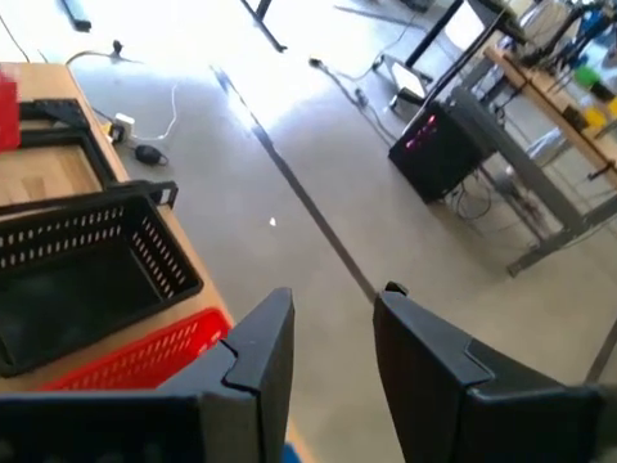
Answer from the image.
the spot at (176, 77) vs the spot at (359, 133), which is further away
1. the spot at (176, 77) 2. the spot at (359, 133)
2. the spot at (359, 133)
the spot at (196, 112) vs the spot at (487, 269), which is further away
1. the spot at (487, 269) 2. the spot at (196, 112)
1. the spot at (487, 269)
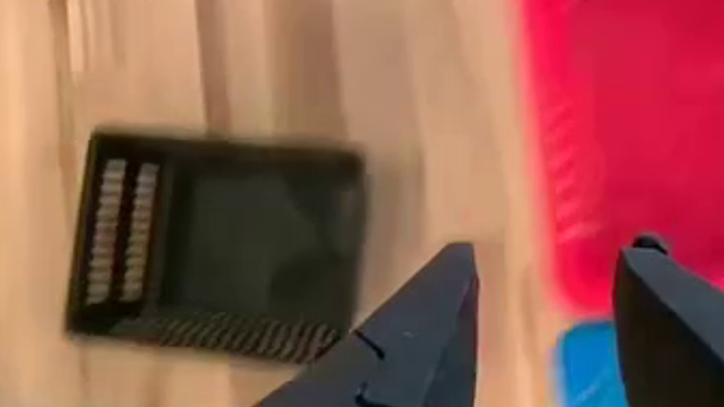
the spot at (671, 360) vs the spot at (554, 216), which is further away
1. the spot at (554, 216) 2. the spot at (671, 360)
1. the spot at (554, 216)
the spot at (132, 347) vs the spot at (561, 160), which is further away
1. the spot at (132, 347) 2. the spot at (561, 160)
1. the spot at (132, 347)
